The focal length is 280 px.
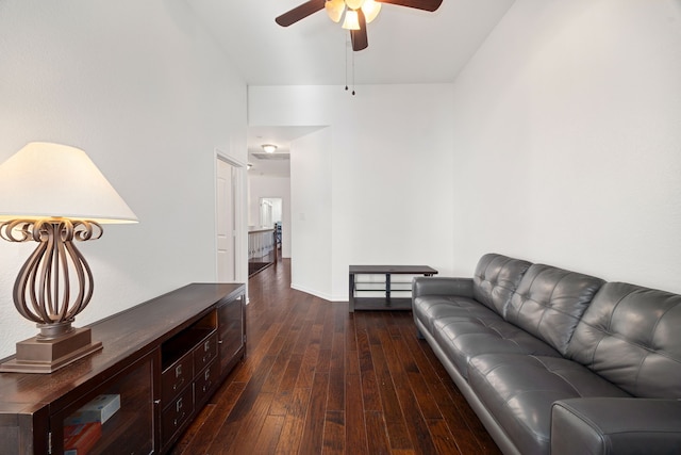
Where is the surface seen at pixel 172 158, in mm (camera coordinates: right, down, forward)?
(-1432, -591, 2359)

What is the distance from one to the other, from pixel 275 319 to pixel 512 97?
3.62 meters

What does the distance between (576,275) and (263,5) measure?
11.2 feet

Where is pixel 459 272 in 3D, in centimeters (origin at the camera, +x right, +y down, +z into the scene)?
(174, 65, 404)

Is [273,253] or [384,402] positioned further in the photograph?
[273,253]

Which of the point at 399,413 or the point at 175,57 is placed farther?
the point at 175,57

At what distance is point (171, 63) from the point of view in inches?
93.1

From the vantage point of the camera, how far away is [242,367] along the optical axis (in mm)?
2396

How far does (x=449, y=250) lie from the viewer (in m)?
4.26

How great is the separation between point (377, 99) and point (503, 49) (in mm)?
1765

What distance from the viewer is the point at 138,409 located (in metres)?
1.31

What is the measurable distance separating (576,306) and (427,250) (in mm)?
2620

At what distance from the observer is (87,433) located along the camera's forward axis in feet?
3.57

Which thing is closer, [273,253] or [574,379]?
[574,379]

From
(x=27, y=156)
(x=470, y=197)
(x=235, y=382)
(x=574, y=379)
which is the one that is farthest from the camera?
(x=470, y=197)

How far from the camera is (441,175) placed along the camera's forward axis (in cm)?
423

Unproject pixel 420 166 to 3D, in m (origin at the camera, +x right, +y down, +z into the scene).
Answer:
(1.23, -0.93, 4.23)

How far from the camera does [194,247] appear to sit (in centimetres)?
270

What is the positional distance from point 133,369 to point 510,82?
3.67 m

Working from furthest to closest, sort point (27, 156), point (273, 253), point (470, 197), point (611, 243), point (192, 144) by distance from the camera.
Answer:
1. point (273, 253)
2. point (470, 197)
3. point (192, 144)
4. point (611, 243)
5. point (27, 156)

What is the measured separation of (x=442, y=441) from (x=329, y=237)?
3052mm

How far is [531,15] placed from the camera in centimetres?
241

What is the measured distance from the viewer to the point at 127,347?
1275 millimetres
